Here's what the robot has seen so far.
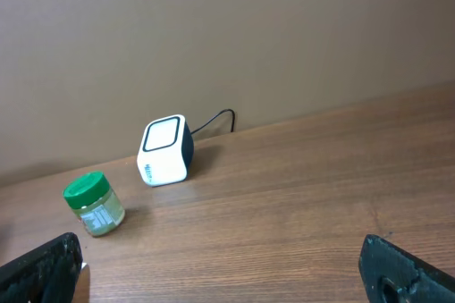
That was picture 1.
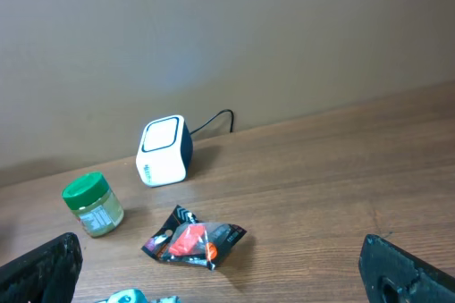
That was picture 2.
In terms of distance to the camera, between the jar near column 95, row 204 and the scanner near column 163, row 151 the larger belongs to the scanner.
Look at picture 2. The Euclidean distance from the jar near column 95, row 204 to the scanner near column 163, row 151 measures 0.14 m.
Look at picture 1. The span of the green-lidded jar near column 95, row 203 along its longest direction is 0.10 m.
